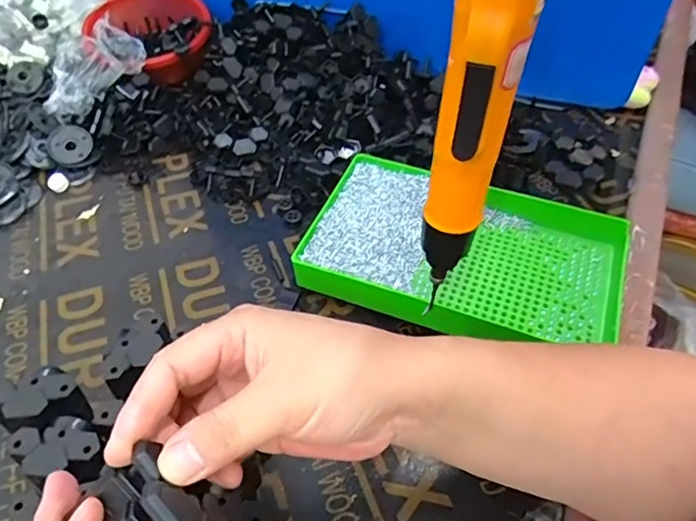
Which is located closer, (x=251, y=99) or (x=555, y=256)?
(x=555, y=256)

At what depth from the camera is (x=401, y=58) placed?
63.6 cm

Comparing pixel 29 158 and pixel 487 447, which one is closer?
pixel 487 447

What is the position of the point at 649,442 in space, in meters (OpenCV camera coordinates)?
(0.156, 0.095, 0.300)

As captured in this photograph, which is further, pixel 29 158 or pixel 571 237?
pixel 29 158

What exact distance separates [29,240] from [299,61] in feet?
1.068

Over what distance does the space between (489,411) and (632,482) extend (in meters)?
0.100

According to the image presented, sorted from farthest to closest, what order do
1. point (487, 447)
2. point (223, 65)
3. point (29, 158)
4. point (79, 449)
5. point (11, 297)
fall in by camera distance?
1. point (223, 65)
2. point (29, 158)
3. point (11, 297)
4. point (79, 449)
5. point (487, 447)

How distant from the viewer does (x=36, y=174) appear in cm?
57.2

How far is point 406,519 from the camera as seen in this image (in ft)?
1.170

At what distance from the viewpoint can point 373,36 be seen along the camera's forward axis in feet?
2.114

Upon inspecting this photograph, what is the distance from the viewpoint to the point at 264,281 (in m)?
0.484

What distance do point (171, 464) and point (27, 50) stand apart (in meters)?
0.623

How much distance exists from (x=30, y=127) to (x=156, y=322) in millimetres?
319

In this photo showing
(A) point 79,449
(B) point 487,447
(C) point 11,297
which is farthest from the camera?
(C) point 11,297

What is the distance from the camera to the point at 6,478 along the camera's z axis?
0.368 metres

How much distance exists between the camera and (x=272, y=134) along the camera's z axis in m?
0.594

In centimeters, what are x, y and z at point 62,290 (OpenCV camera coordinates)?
(-24.2, 2.5, 47.4)

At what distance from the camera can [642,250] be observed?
0.506m

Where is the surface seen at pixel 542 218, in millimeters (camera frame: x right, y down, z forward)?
(171, -37, 504)

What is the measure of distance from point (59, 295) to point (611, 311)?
45.1 cm

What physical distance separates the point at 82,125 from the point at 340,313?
1.207 ft

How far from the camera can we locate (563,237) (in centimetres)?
50.1
